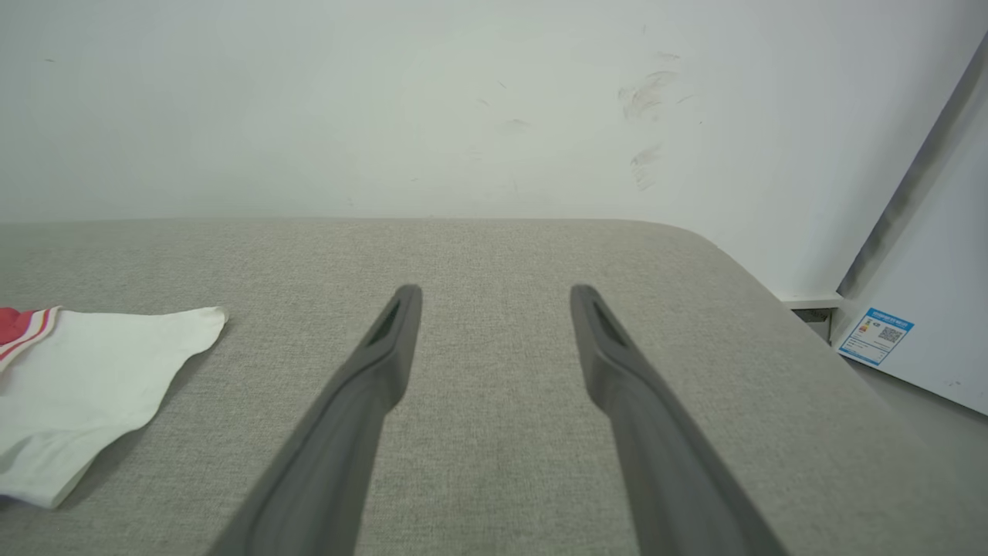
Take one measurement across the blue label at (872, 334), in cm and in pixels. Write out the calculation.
Actual size ~ 8.0 cm
Edges: (858, 322), (891, 350)
Apparent size = sqrt((891 - 858)**2 + (350 - 322)**2) = 43 px
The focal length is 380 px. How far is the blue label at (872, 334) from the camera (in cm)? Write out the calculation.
Depth = focal length * actual size / apparent size = 380 * 8.0 / 43 = 70.7 cm
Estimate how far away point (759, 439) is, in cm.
20.7
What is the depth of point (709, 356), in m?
0.260
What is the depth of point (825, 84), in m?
0.565
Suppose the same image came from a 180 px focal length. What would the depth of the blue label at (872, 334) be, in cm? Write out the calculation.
Depth = focal length * actual size / apparent size = 180 * 8.0 / 43 = 33.5 cm
